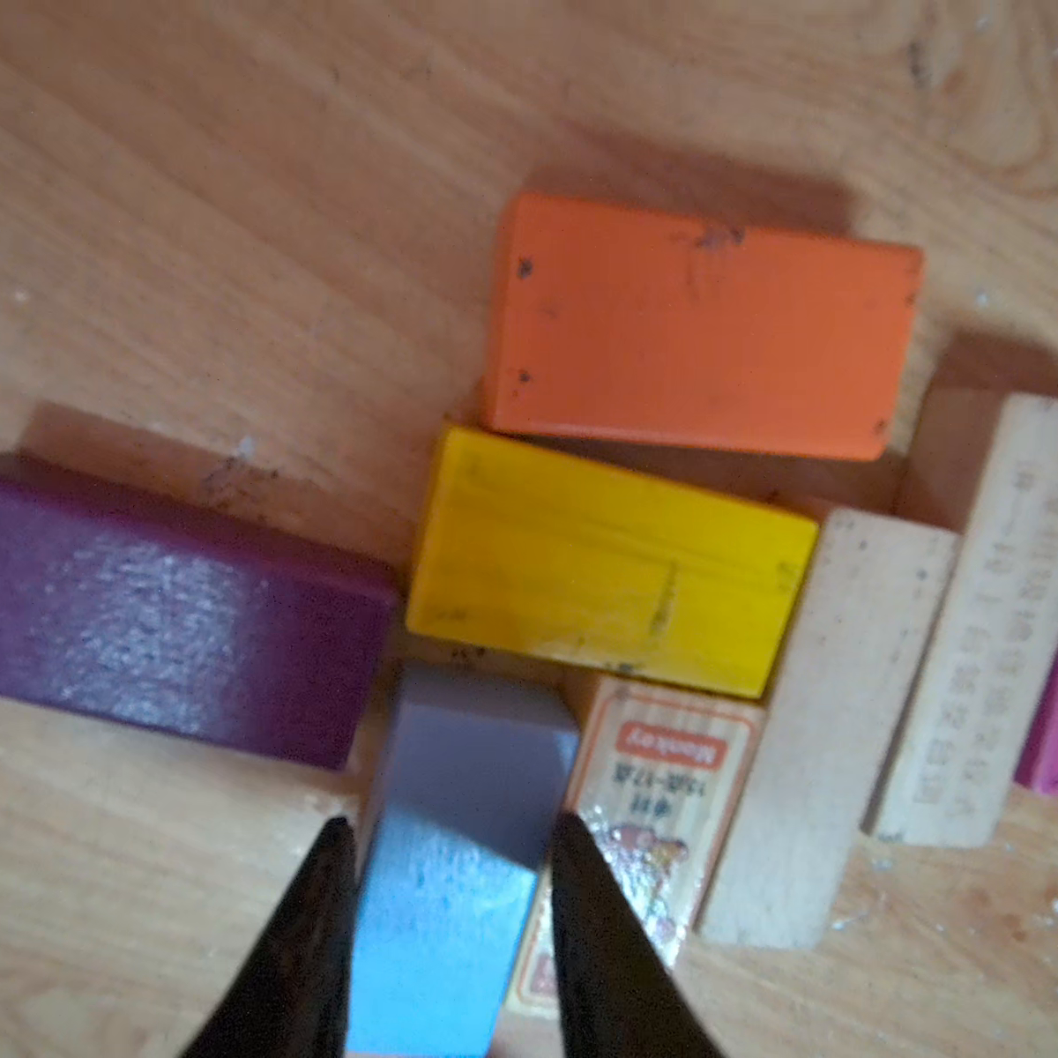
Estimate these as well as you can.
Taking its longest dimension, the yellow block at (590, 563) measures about 2.3 inches.
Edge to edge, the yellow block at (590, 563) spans 1.1 inches.
